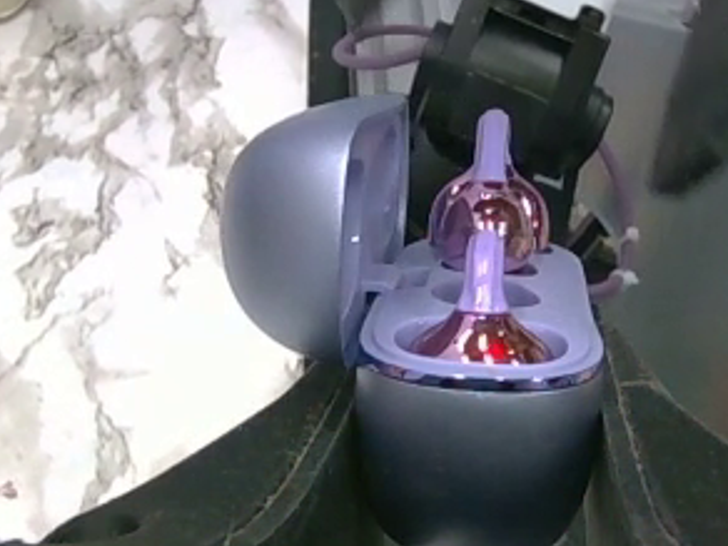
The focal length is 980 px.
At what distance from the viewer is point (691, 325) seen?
53.2 centimetres

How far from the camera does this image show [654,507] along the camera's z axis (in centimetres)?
7.9

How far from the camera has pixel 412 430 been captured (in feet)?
0.356

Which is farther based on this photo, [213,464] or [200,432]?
[200,432]

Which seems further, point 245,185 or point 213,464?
point 245,185

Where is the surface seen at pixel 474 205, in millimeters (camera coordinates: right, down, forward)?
(15, -9, 129)

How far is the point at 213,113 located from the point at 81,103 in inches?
2.62

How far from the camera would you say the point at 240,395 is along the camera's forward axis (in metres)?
0.437

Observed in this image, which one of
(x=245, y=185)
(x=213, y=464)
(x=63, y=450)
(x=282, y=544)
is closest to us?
(x=282, y=544)

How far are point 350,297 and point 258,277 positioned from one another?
0.012 m

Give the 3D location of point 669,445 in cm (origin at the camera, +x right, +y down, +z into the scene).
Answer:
(3.0, 1.7, 9.3)

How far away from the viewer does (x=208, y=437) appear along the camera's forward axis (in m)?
0.421

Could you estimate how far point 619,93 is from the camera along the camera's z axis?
0.669 m

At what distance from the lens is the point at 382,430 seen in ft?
0.364

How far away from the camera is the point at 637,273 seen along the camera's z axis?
54.9cm

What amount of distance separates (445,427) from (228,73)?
1.630ft

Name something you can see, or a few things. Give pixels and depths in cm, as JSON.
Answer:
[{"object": "case", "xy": [477, 415], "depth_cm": 10.6}]

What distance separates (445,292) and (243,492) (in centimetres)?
4.3
